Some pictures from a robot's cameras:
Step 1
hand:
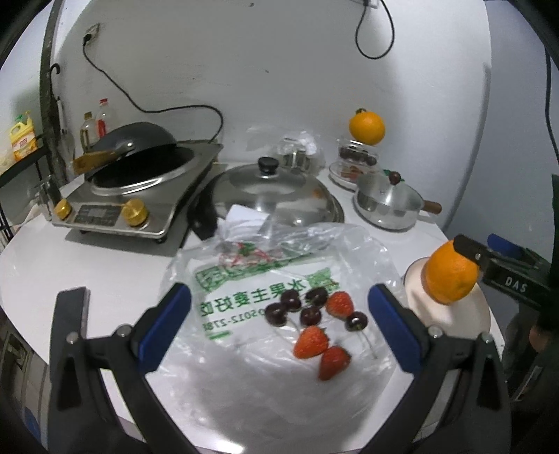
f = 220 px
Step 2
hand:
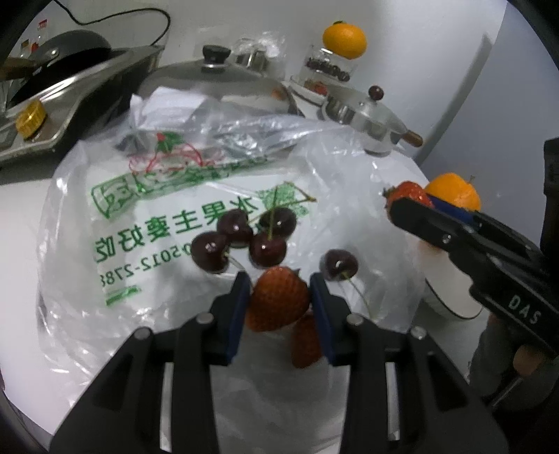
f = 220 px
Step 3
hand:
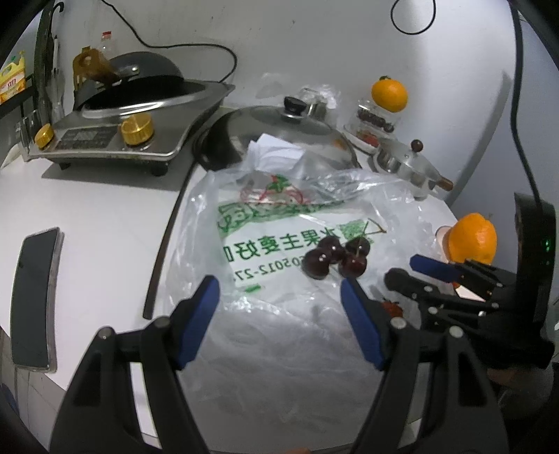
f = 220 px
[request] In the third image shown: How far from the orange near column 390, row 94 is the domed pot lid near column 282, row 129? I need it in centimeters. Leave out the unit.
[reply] 32.1
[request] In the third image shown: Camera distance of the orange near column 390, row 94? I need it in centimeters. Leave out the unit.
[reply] 38.8
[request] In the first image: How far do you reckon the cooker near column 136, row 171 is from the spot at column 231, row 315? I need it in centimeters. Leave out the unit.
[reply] 34.0
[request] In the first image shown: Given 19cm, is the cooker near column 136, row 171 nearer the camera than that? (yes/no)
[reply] no
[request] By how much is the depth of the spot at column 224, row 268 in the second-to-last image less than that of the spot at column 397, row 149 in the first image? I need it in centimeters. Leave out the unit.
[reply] 47.6
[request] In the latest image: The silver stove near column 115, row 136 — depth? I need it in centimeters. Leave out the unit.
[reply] 19.3
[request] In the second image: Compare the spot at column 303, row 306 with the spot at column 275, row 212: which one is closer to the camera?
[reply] spot at column 303, row 306
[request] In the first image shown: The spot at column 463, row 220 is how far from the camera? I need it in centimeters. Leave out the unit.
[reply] 47.7
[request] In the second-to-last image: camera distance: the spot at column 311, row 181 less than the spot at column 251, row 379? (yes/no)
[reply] no
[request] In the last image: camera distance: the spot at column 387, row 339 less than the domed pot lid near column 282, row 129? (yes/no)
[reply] yes
